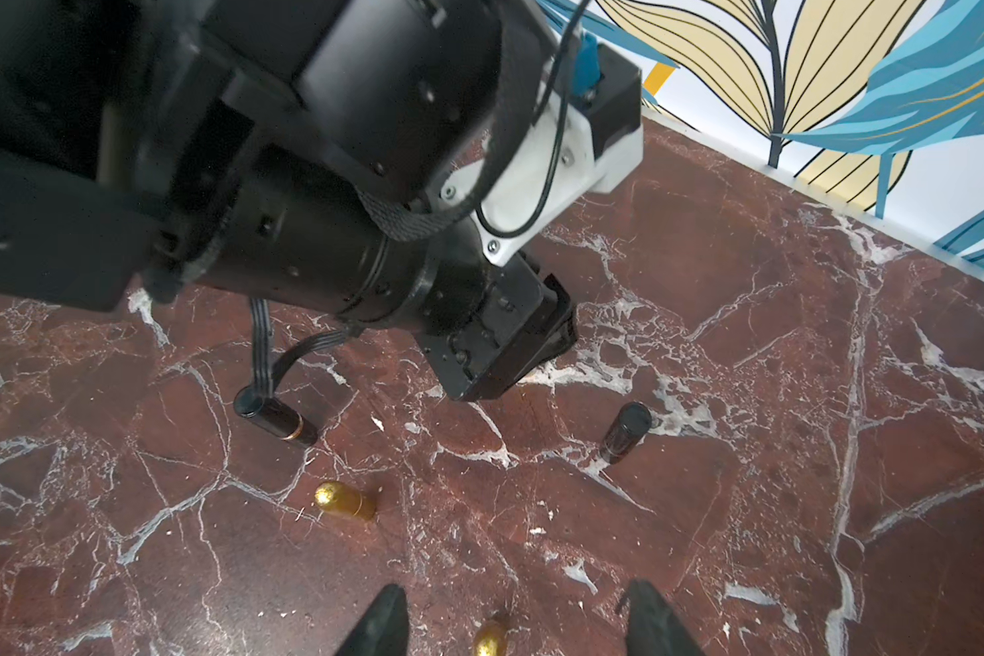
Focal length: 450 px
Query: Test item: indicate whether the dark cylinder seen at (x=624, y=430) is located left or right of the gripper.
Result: right
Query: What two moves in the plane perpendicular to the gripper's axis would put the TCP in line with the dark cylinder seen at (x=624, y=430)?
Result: 2.6 in right / 2.9 in down
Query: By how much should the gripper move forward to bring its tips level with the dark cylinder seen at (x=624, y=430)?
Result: roughly 6.4 in
